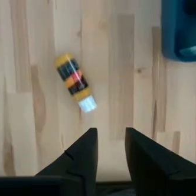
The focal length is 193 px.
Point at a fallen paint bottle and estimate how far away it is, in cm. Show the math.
Location: (75, 82)
Edges: (61, 55), (89, 111)
Apparent span = √((89 - 61)² + (111 - 55)²) = 63 px
Actual span ≈ 9.9 cm
Distance from the camera = focal length × actual span / apparent span = 193 × 9.9 / 63 = 30.3 cm
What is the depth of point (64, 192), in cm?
3.4
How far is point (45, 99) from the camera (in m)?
0.338
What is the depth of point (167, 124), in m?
0.350
